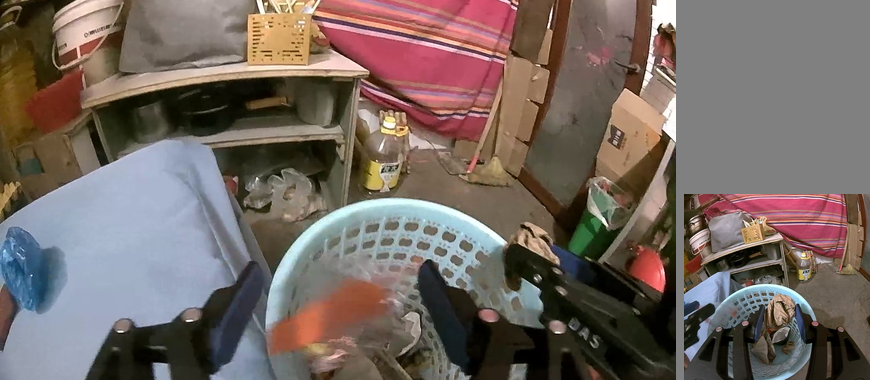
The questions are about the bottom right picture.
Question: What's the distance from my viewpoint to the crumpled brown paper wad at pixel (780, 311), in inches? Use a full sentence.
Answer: The distance from the camera to the crumpled brown paper wad at pixel (780, 311) is 4.1 in.

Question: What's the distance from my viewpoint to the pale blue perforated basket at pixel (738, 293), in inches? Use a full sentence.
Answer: The distance from the camera to the pale blue perforated basket at pixel (738, 293) is 9.7 in.

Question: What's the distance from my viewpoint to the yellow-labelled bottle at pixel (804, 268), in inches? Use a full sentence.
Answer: The distance from the camera to the yellow-labelled bottle at pixel (804, 268) is 35.4 in.

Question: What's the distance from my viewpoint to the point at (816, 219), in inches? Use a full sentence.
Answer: The distance from the camera to the point at (816, 219) is 28.0 in.

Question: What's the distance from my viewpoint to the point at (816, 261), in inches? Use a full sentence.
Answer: The distance from the camera to the point at (816, 261) is 46.9 in.

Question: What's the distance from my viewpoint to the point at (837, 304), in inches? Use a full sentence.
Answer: The distance from the camera to the point at (837, 304) is 27.6 in.

